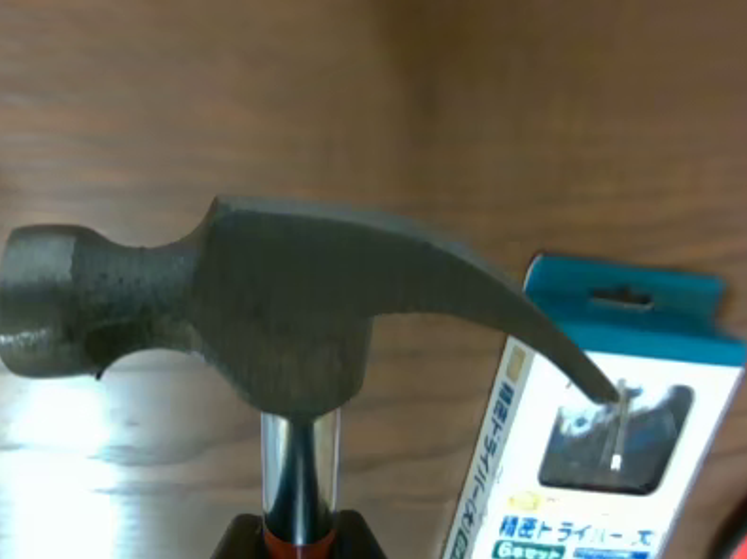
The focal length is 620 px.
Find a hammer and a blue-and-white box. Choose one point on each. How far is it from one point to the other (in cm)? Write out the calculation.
Hammer: pixel (260, 295), depth ≈ 7.1 cm
Blue-and-white box: pixel (570, 499), depth ≈ 21.9 cm
Difference across the image ≈ 12.3 cm
Depth difference = 21.9 - 7.1 = 14.8 cm
Distance = sqrt(difference across the image^2 + depth difference^2) = sqrt(12.3^2 + 14.8^2) = 19.2 cm
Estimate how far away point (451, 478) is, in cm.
23.9
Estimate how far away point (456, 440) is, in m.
0.234
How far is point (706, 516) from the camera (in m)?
0.259
